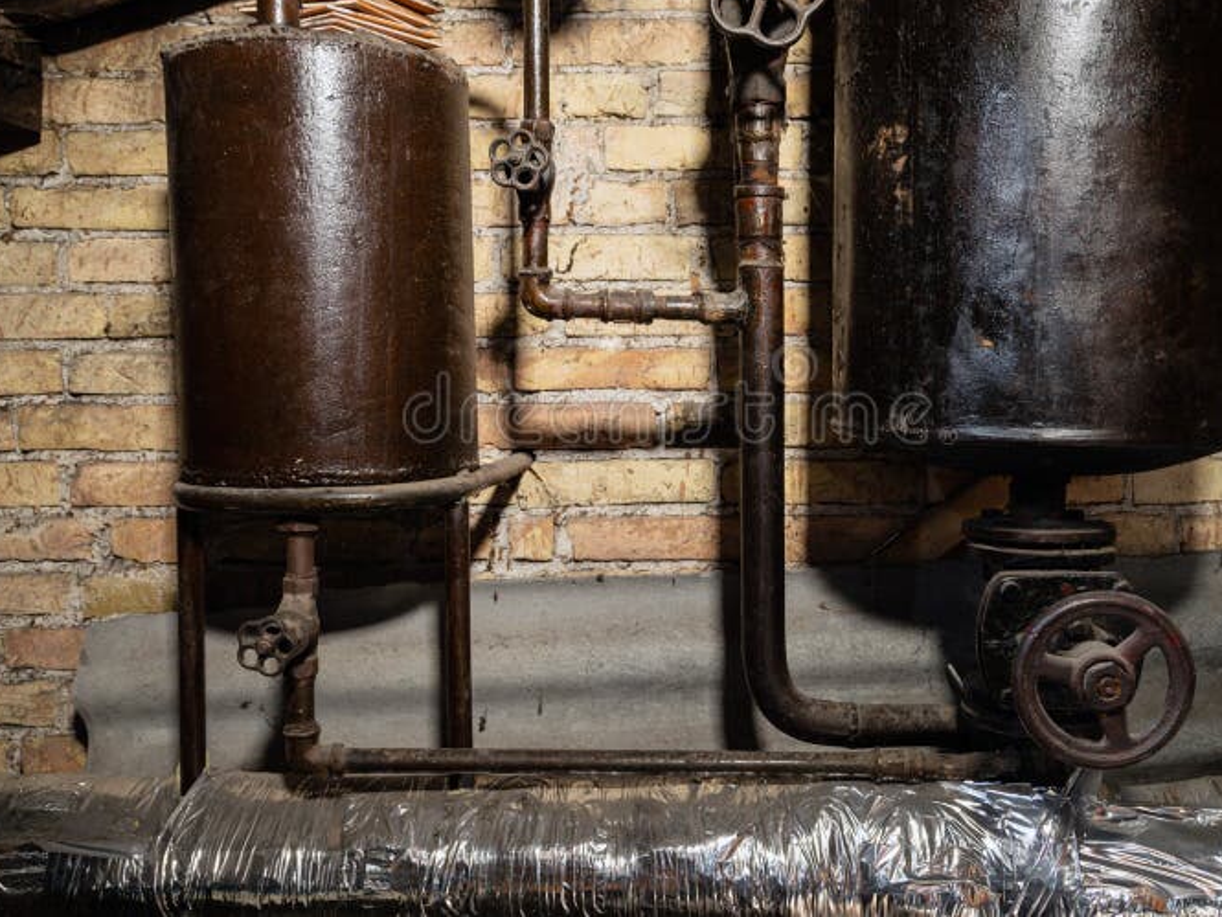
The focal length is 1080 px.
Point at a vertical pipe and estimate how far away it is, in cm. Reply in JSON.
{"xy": [193, 645], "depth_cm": 142.4}
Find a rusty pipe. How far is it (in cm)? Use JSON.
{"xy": [574, 761], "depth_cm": 136.9}
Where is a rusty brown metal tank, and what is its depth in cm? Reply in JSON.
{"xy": [322, 260], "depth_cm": 125.6}
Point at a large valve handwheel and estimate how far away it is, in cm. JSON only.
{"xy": [1099, 677], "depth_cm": 122.3}
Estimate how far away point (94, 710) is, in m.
1.578
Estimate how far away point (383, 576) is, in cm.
165.0
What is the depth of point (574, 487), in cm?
165.8
